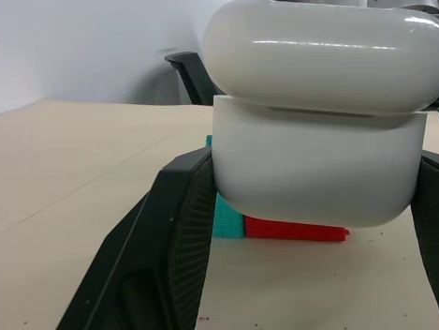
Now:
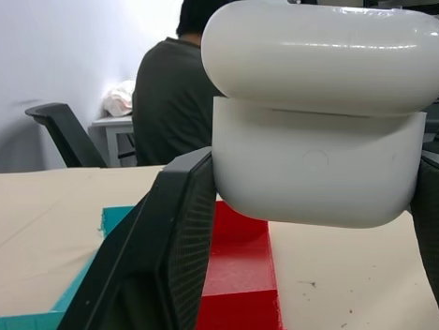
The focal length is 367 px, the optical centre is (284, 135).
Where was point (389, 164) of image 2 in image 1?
moved
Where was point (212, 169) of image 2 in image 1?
on the gripper
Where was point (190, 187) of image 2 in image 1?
on the gripper
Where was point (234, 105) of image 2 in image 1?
on the gripper
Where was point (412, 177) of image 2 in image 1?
on the gripper
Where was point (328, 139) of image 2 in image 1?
moved
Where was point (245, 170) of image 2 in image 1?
moved
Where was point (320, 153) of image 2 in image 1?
moved
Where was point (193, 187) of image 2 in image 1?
on the gripper
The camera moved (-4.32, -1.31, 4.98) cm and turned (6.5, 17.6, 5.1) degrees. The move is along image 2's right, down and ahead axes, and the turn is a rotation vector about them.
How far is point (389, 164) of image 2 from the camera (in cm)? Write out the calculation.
Same point in image 1: it moved, so can't triangulate
Depth by eye ≈ 8.3 cm
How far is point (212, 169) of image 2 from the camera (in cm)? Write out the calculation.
Same point in image 1: it moves with the camera, so can't triangulate
Depth by eye ≈ 9.4 cm
